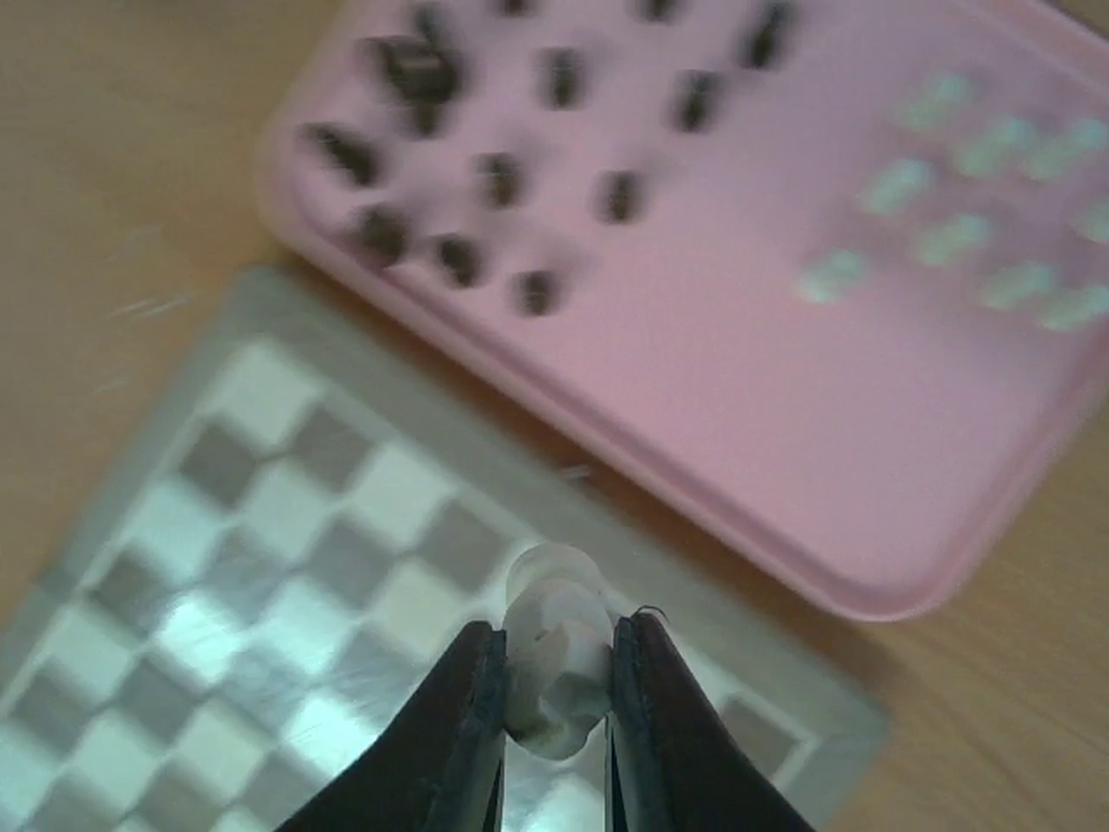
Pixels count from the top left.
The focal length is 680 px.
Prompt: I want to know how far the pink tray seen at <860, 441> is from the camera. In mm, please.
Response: 255 millimeters.

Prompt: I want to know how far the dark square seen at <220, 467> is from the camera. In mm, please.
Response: 252 millimeters.

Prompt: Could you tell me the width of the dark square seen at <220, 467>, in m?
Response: Somewhere near 0.025 meters.

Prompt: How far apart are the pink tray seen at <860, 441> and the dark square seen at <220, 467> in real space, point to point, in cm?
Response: Roughly 24.0 centimeters in a straight line.

